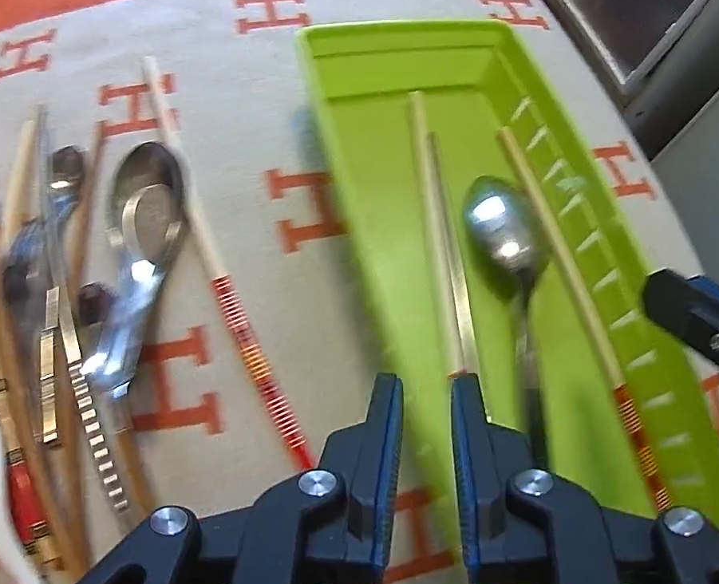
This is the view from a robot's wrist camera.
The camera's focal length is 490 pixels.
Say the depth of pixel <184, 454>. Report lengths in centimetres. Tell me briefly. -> The distance between the lens and pixel <184, 454> is 18.2cm.
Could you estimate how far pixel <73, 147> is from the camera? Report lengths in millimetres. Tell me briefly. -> The range from the camera to pixel <73, 147> is 212mm.
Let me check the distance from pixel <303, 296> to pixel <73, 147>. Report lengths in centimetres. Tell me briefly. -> Pixel <303, 296> and pixel <73, 147> are 14.3cm apart.
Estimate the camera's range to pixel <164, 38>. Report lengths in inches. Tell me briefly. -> Measured from the camera, pixel <164, 38> is 10.1in away.
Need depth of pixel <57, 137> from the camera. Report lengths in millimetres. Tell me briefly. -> In camera coordinates, pixel <57, 137> has a depth of 225mm.
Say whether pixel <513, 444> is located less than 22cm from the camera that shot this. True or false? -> true
